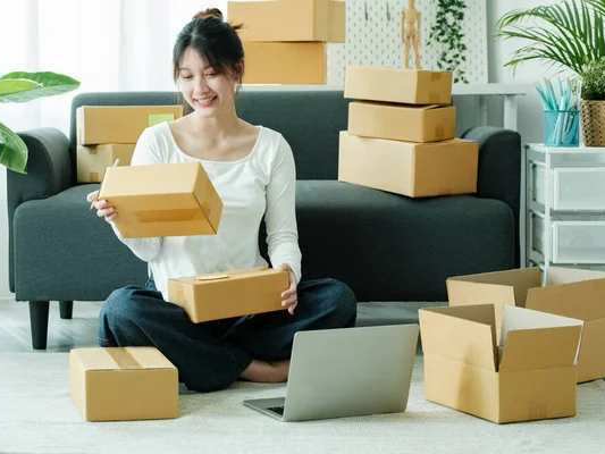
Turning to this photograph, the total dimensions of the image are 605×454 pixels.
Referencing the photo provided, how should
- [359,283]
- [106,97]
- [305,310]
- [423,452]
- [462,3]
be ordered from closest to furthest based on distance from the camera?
[423,452] → [305,310] → [359,283] → [106,97] → [462,3]

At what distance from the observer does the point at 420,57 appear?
23.4ft

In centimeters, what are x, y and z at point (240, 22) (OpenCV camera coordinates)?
(-21, -69, 582)

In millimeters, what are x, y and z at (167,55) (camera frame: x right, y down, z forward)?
(-537, -684, 6840)

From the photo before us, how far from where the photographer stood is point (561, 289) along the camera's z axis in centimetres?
405

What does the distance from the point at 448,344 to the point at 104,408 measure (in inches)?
29.7

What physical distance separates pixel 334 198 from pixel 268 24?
3.59 ft

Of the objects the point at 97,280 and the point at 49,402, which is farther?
the point at 97,280

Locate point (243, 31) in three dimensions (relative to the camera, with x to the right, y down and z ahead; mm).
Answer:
(-199, -660, 5796)

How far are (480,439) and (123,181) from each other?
984 millimetres

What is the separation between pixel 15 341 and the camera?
17.3ft

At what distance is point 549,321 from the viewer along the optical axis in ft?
12.2

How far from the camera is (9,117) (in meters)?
6.55

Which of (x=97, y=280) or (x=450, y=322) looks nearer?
(x=450, y=322)

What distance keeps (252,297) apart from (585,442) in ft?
2.90

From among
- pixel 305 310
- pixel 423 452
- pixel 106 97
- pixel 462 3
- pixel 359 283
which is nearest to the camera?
pixel 423 452

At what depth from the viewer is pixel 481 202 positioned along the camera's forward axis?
488 centimetres

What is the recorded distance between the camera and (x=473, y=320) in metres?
3.92

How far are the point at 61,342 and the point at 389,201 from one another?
1124 mm

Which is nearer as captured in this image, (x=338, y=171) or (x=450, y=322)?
(x=450, y=322)

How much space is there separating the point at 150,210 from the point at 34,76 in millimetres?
1713

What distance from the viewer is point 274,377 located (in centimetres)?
418

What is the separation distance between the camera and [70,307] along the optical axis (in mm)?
5907
